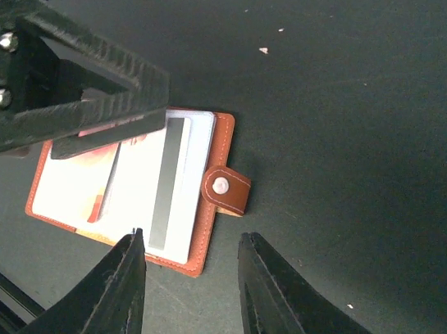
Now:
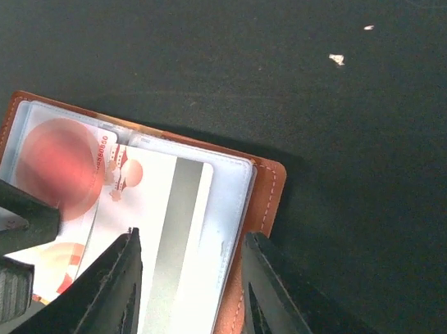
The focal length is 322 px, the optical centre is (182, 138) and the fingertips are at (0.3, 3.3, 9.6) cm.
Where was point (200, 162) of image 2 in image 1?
[183, 118]
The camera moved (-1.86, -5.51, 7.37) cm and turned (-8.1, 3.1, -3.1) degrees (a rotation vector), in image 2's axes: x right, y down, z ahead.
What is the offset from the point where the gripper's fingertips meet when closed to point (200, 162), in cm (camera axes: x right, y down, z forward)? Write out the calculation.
In image 1: (183, 118)
Lens distortion: small
Corrected for the turn = (183, 118) rotated by (8.1, -3.1, 3.1) degrees = (168, 71)
Disparity in y = 71 - 162 = -91 px
Pixels from centre = 71 - 138 = -67 px
Depth = (focal length · move down - pixels from centre · move ahead) / disparity = (322 · (-5.51) - (-67) · 7.37) / (-91) = (-1774.22 - (-493.79)) / (-91) = -1280.43 / (-91) = 14.1 cm
Right of the camera = (x - centre x) · depth / focal length = (200 - 182) · 14.1 / 322 = 0.8 cm
Down from the camera = (y - centre y) · depth / focal length = (162 - 138) · 14.1 / 322 = 1.1 cm
From the fingertips = (right, down, depth) - fingertips = (0.8, 1.1, 14.1) - (0.3, 3.3, 9.6) = (0.5, -2.2, 4.5) cm
Between the fingers? no
